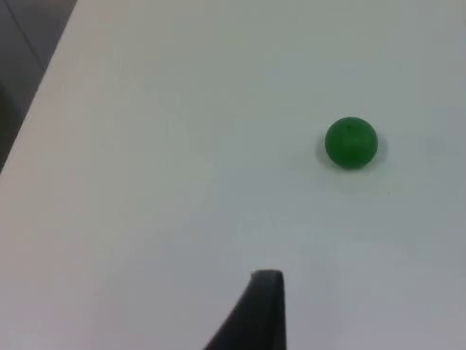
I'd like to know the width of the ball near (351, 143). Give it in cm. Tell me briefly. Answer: The real-world width of the ball near (351, 143) is close to 4.5cm.
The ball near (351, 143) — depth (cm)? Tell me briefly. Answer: The distance between the lens and the ball near (351, 143) is 47.0cm.
